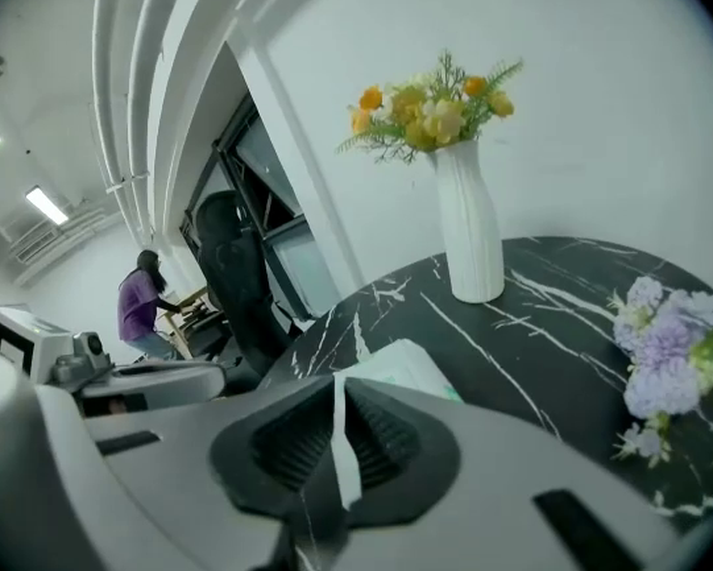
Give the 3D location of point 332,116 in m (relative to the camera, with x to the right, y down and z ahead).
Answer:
(-0.066, -0.518, 0.497)

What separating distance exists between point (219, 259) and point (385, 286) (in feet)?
1.839

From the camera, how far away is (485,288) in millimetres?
288

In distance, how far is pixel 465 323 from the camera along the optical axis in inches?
11.03

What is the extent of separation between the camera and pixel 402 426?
6.5 centimetres

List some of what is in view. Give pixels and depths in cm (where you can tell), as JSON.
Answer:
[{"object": "pack", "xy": [405, 369], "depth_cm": 19.4}, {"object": "person", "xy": [140, 298]}]

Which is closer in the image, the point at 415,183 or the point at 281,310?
the point at 415,183

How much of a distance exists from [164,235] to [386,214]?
420.1cm

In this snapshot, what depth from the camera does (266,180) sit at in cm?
134.6

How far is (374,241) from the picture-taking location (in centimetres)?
68.0

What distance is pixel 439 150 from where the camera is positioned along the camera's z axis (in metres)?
0.225

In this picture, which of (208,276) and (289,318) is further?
(289,318)

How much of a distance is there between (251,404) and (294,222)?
1.287m

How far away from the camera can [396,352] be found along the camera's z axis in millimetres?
223

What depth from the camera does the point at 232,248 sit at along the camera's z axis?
0.674 metres

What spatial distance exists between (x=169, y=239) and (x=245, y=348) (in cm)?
377.6

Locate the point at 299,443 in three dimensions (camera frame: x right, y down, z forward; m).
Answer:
(-0.025, 0.073, 0.075)

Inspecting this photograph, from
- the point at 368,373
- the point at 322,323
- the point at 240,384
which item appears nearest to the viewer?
the point at 368,373
